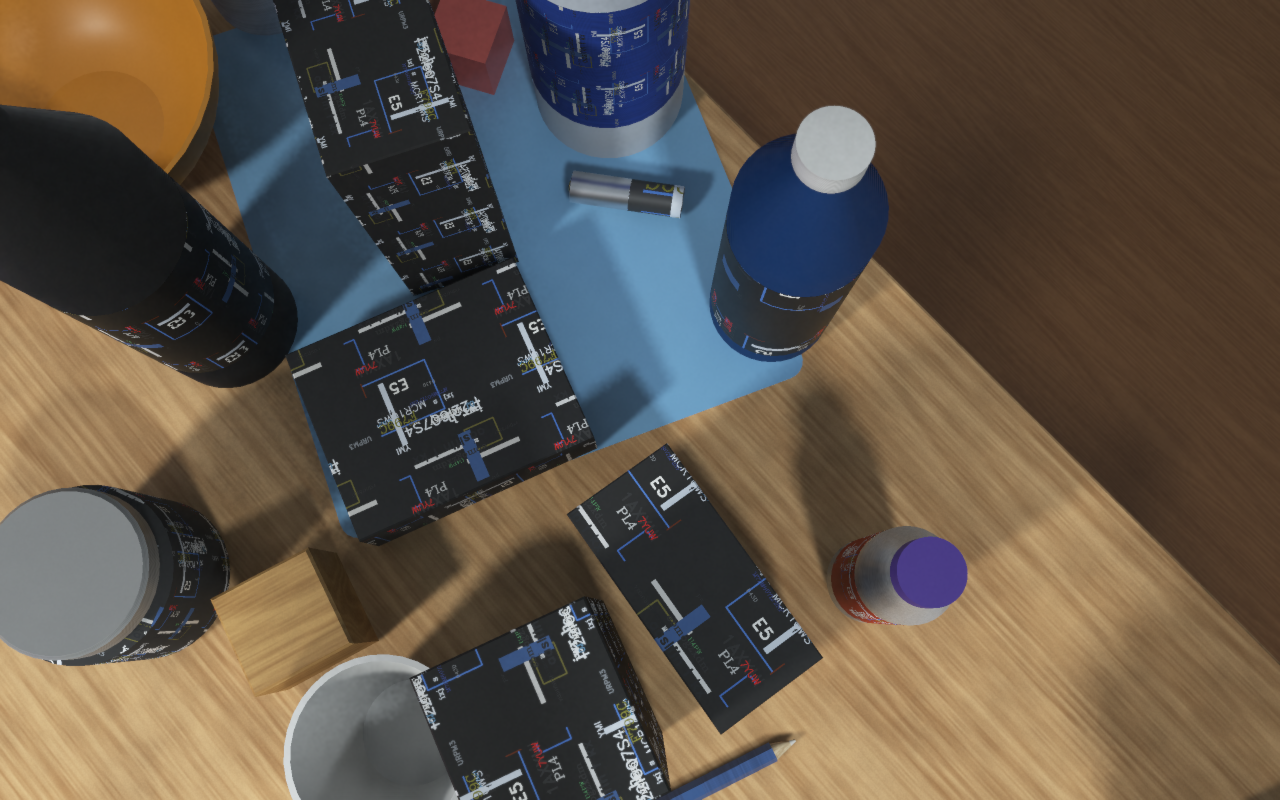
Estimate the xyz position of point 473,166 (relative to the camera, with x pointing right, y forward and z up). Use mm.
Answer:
(-75, 477, 105)

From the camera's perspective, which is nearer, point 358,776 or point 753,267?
point 753,267

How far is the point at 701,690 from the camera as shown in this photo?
49.2cm

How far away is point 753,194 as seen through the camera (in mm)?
445

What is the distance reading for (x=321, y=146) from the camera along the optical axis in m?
0.443

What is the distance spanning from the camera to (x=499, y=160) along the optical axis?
62.5 centimetres

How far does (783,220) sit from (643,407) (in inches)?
7.40

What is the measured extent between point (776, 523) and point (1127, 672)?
7.96 inches

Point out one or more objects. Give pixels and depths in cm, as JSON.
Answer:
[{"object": "box", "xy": [546, 714], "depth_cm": 38.3}, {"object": "battery", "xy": [626, 194], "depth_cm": 60.2}]

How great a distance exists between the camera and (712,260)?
612 millimetres

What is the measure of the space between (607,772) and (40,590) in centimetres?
28.5

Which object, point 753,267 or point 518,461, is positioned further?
point 518,461

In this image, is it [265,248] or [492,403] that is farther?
[265,248]

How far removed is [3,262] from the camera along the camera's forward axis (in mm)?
404

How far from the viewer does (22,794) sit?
557 millimetres

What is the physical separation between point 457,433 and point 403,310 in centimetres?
7.3

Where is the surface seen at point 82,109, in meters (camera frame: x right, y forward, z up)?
(-0.331, 0.628, 0.172)

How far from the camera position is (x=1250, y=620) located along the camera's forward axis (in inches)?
47.43
